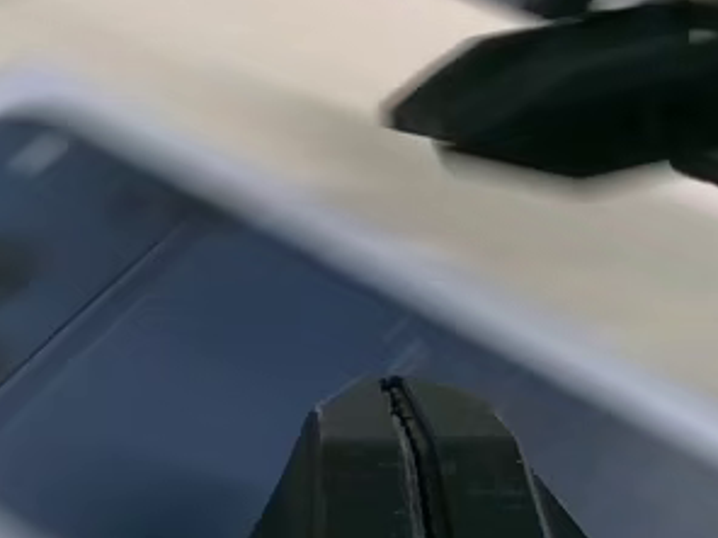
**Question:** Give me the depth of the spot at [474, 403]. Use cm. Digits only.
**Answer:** 8.6

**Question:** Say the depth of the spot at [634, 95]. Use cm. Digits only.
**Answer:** 20.6

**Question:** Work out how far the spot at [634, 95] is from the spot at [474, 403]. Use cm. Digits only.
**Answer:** 13.8

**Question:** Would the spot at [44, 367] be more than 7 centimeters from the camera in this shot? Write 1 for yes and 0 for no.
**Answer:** 1

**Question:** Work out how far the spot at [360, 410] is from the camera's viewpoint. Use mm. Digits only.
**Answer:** 82

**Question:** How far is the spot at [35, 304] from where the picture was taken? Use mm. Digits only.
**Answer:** 146

